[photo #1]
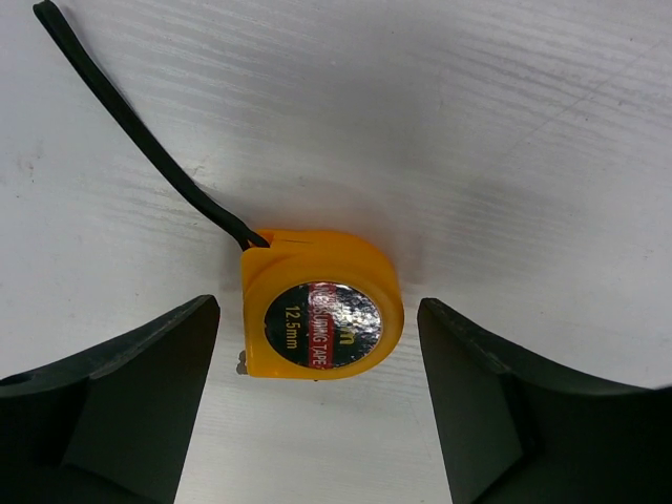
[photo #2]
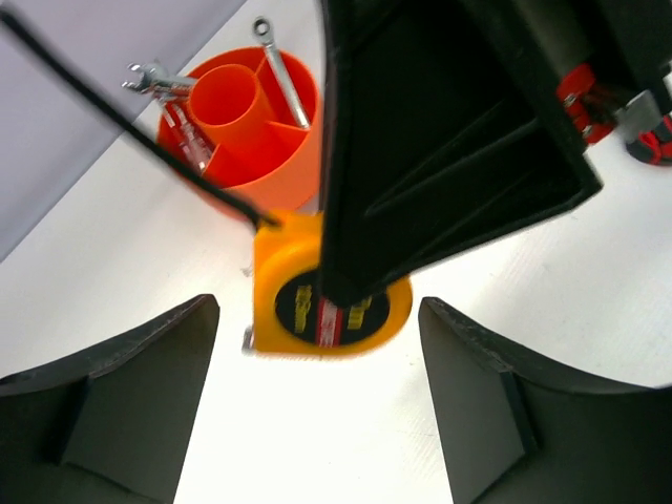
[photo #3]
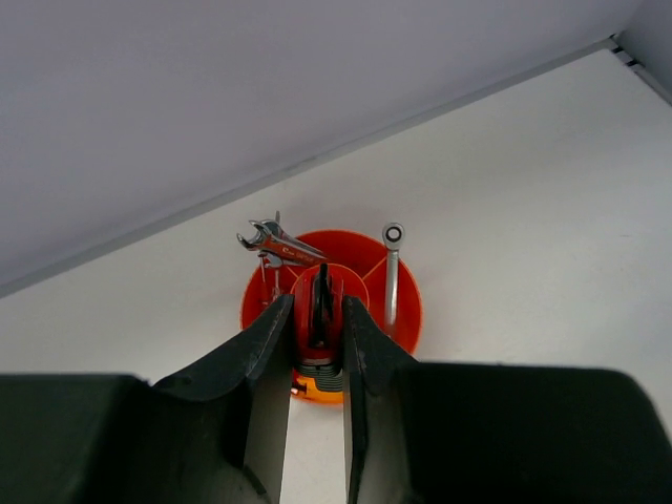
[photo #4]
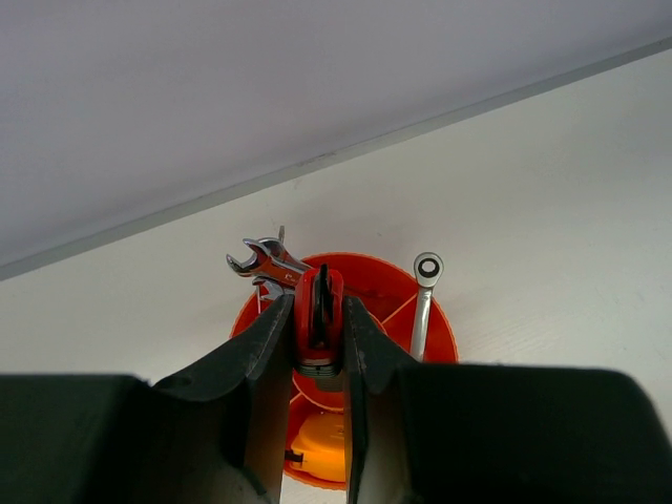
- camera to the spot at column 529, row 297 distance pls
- 366 mm
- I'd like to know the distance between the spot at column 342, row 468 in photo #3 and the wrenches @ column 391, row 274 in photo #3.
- 183 mm
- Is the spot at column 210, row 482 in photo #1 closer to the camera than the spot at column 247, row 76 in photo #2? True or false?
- true
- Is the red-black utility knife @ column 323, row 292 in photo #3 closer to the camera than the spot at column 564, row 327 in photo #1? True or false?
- true
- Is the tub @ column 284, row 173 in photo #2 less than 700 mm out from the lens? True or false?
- true
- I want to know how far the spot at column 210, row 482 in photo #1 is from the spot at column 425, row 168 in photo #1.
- 204 mm
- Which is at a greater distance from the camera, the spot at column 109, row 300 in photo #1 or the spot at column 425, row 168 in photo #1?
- the spot at column 109, row 300 in photo #1
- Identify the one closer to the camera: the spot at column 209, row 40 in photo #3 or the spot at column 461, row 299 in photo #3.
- the spot at column 209, row 40 in photo #3
